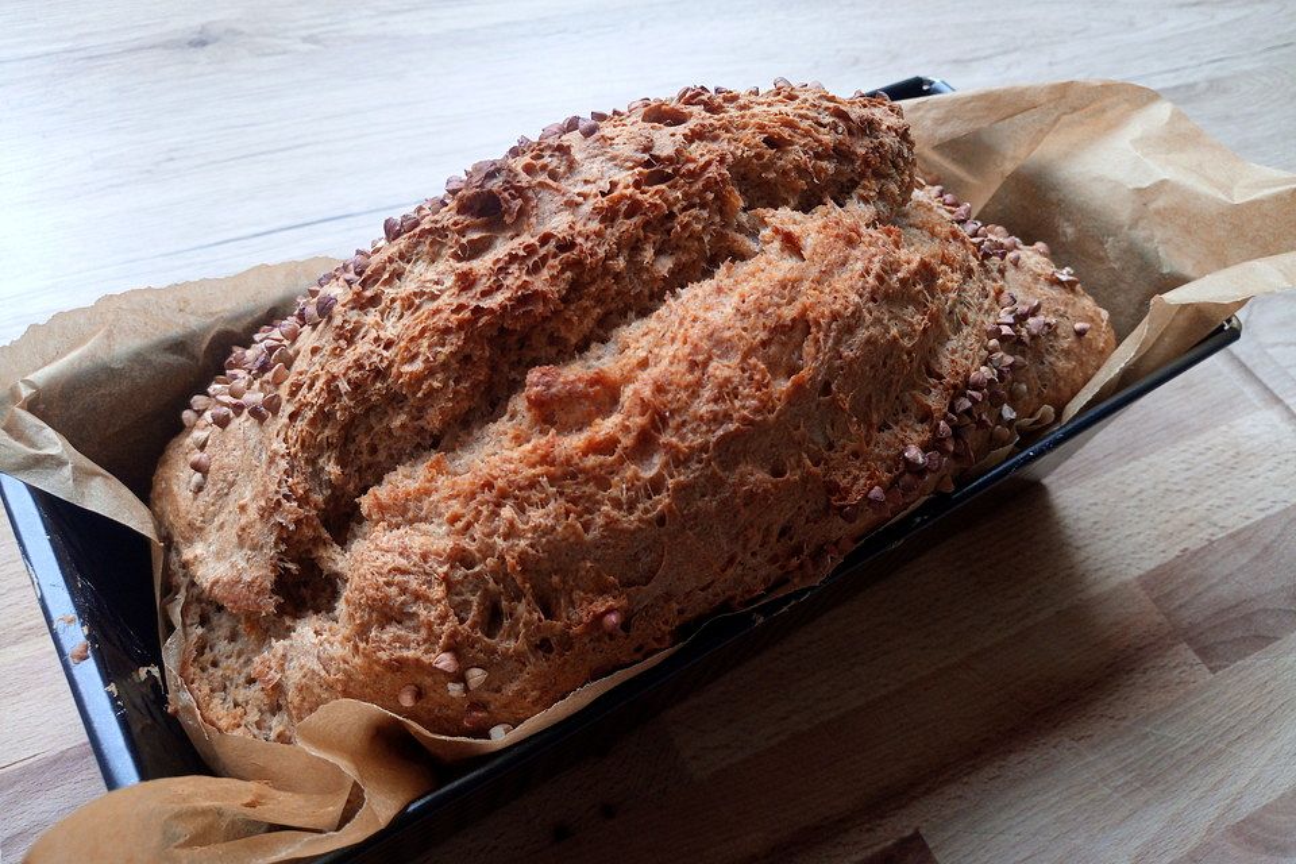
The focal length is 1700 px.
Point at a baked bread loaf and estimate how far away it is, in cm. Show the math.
Position in the image: (598, 407)
Opposite edges: (186, 596), (1003, 231)
Size in pixels = sqrt((1003 - 186)**2 + (596 - 231)**2) = 895 px
Physical size ~ 22.5 cm
Depth = focal length * physical size / size in pixels = 1700 * 22.5 / 895 = 42.7 cm
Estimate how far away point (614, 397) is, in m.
0.42
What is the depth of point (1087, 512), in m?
0.52
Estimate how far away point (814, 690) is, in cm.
47.9
